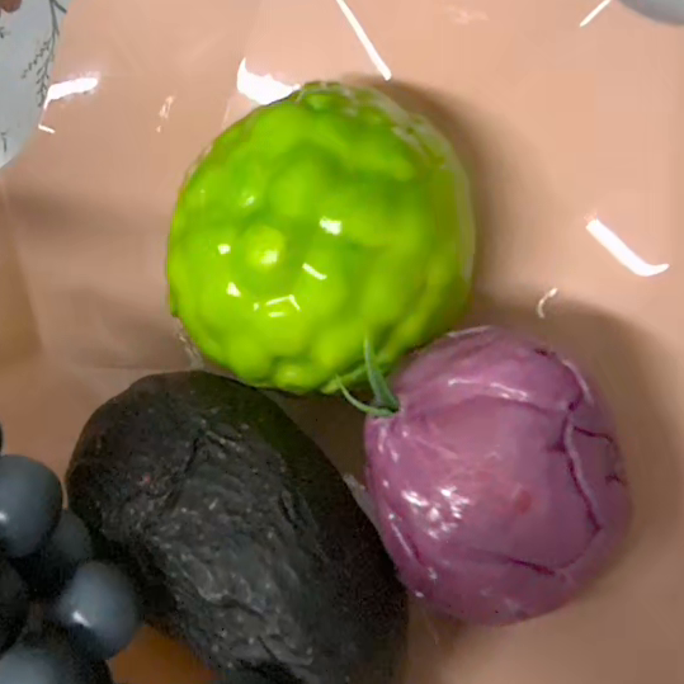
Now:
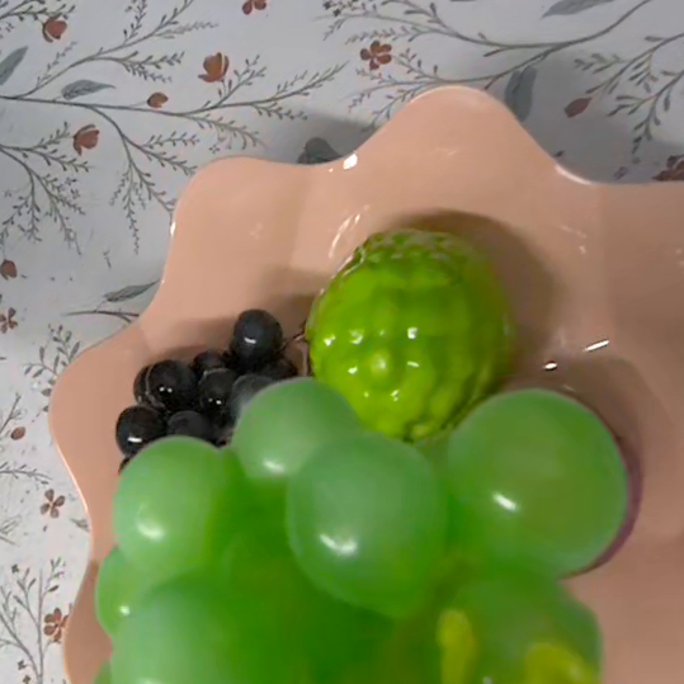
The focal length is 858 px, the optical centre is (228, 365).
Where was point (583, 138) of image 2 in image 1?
hidden
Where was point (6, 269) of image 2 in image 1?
out of view
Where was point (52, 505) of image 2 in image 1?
out of view
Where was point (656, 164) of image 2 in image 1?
out of view
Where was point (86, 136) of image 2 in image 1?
out of view
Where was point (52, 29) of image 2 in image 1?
out of view
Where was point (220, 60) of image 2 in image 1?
out of view
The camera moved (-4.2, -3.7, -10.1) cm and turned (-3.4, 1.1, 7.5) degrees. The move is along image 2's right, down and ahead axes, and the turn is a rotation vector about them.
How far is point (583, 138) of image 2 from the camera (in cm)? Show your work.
Same point in image 1: hidden, so can't triangulate
Estimated depth ≈ 35.0 cm
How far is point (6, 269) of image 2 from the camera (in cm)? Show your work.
Same point in image 1: out of view, so can't triangulate
Estimated depth ≈ 43.4 cm
